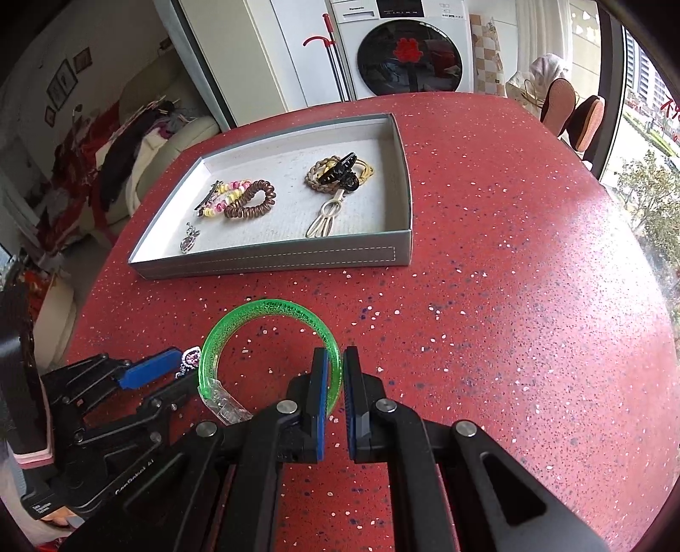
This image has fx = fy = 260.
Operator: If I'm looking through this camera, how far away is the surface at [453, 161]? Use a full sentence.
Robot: Seen from the camera, the surface at [453, 161] lies at a depth of 23.8 cm.
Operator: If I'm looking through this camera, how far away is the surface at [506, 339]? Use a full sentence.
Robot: Seen from the camera, the surface at [506, 339] lies at a depth of 13.7 cm.
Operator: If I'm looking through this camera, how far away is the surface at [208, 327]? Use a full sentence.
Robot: Seen from the camera, the surface at [208, 327] lies at a depth of 19.7 cm.
